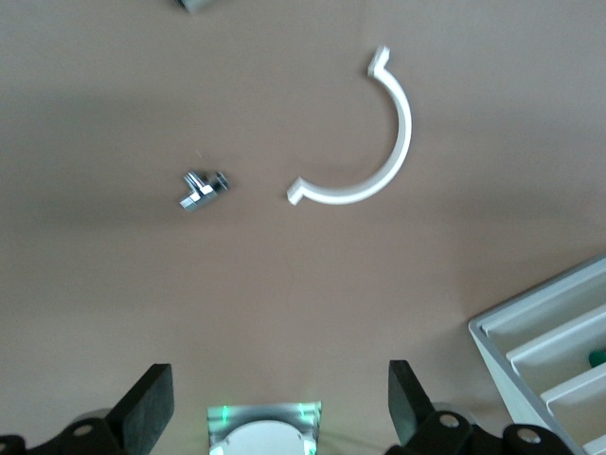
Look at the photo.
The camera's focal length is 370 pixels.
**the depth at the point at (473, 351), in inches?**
24.6 inches

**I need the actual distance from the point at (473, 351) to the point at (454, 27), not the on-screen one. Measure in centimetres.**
50.0 centimetres

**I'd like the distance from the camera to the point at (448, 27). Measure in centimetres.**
39.4 centimetres

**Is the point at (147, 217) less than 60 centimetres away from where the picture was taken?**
Yes

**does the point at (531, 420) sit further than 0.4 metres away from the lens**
Yes

